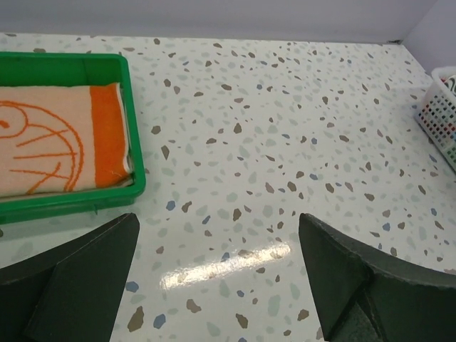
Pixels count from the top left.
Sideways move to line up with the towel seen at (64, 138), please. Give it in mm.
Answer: 220 millimeters to the left.
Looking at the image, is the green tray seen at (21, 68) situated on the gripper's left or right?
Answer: Left.
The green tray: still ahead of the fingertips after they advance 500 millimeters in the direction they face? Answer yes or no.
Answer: No.
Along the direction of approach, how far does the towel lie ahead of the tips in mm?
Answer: 207 millimeters.
